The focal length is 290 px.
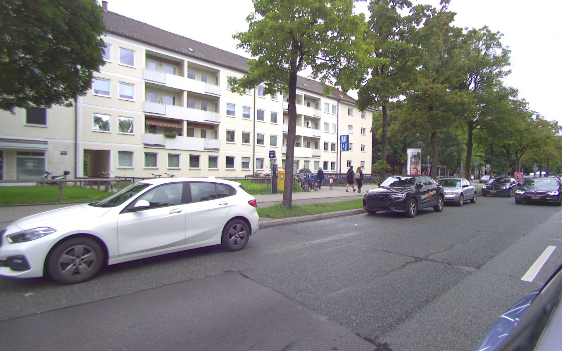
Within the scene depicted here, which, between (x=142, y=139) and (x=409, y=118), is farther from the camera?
(x=142, y=139)

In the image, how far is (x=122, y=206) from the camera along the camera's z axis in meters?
4.57

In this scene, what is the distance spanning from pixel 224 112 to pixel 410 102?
20.2 meters

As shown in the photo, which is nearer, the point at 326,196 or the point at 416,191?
the point at 416,191

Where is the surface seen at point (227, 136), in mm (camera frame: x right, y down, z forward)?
(-5666, -3935, 33335)

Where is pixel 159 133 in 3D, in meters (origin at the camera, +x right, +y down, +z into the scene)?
(-11.24, -3.53, 27.69)

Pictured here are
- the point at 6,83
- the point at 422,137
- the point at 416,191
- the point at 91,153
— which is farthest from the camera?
the point at 422,137

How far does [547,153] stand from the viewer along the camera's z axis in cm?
4497

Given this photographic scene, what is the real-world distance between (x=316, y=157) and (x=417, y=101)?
2217 cm

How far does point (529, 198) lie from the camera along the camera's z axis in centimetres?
1551

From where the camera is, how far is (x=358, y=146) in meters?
51.0

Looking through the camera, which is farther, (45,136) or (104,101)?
(104,101)

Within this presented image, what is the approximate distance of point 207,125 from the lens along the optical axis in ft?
106

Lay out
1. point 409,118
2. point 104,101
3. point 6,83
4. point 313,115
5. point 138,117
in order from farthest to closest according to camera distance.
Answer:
point 313,115 → point 138,117 → point 104,101 → point 409,118 → point 6,83

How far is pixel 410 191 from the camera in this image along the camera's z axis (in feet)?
34.2

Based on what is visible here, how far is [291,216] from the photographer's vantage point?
9.58 meters

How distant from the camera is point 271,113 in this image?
39682 mm

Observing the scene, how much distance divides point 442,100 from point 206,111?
864 inches

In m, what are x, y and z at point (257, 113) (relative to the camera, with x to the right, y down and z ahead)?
(-2.90, -8.09, 41.96)

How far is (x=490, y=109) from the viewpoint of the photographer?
2107 centimetres

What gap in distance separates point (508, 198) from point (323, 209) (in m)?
15.6

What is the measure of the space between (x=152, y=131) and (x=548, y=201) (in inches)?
1204

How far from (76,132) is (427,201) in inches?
996
